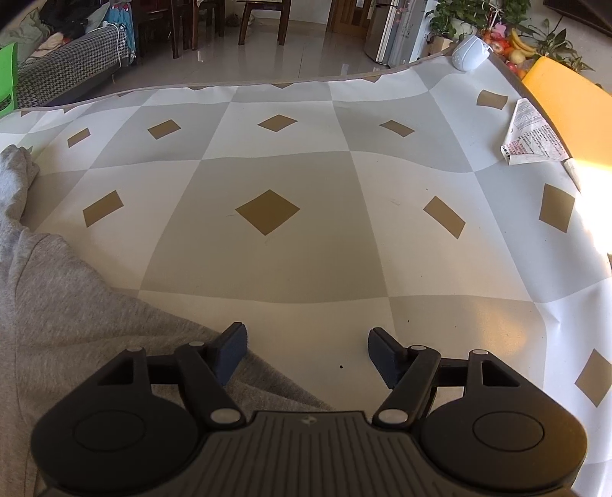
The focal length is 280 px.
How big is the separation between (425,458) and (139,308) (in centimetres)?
15.0

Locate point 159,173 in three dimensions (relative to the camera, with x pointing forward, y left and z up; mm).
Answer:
(275, 164, 101)

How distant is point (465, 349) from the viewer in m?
0.167

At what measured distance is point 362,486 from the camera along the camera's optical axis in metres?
0.036

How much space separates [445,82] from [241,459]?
52.4cm

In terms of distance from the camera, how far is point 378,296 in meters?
0.189

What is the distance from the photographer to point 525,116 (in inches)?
9.81

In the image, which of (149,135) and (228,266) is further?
(149,135)

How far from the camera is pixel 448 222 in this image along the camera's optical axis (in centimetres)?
25.1

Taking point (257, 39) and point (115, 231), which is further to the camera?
point (257, 39)

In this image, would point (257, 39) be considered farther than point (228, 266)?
Yes

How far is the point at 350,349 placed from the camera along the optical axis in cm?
16.5

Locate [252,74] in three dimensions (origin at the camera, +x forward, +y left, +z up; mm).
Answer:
(1341, 312, 1090)

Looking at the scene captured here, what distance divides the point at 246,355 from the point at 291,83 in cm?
51.7

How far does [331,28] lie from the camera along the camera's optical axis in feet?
9.923

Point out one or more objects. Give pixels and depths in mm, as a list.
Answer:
- grey sleeve (77, 324): 120 mm
- printed paper leaflet (532, 134): 241 mm

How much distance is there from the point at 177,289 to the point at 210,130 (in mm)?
267

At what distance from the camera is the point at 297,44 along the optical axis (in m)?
1.996
